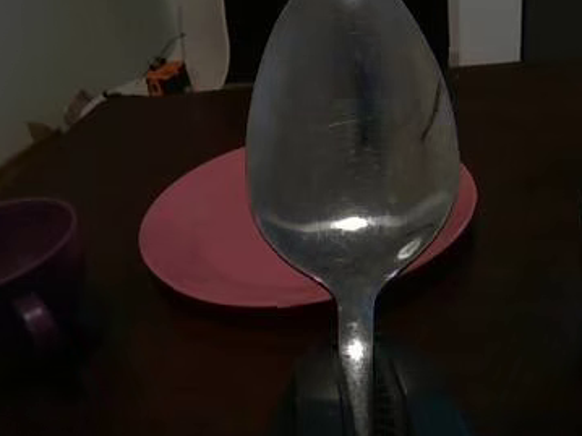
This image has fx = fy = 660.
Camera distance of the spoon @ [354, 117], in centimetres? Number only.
13.5
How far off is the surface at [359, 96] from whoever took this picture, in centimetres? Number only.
13.5
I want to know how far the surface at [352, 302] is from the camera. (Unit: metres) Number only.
0.120
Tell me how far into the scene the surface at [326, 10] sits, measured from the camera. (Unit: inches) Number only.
5.5
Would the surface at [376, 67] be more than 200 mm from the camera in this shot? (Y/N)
N.
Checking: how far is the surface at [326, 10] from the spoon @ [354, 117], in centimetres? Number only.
2.3
